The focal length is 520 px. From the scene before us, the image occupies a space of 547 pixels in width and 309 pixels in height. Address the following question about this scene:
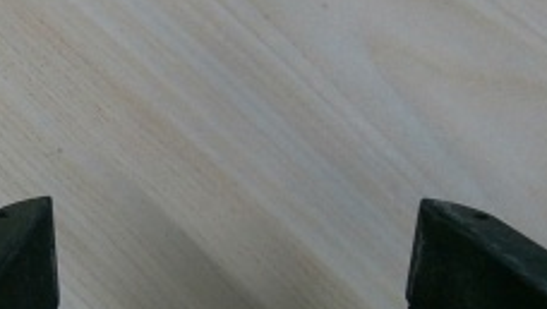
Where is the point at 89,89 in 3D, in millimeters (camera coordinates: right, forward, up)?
(-49, 136, 17)

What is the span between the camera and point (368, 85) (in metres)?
0.147

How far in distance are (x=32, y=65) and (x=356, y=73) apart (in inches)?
3.44

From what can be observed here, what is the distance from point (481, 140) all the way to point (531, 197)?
0.064ft

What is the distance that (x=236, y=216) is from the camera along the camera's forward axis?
13.4 cm

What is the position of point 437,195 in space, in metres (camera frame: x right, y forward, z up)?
(0.042, 0.143, -0.011)

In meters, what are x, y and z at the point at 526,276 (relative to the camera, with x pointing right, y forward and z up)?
(0.033, 0.073, -0.016)

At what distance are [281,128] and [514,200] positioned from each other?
0.063 metres

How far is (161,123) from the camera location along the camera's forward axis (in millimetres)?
137

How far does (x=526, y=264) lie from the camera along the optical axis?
76 millimetres

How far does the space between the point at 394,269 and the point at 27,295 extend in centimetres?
9.3

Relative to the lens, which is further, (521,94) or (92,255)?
(521,94)

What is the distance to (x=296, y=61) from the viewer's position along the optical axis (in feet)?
0.478

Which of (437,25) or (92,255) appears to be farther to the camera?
(437,25)

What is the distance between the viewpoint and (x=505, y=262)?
7.7cm

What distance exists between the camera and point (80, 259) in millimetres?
126

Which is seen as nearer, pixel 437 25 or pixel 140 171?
pixel 140 171

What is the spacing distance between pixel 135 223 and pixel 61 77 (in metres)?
0.045

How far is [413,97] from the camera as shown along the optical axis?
148 mm

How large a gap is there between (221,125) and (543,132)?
0.085 m

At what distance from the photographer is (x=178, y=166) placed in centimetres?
13.5
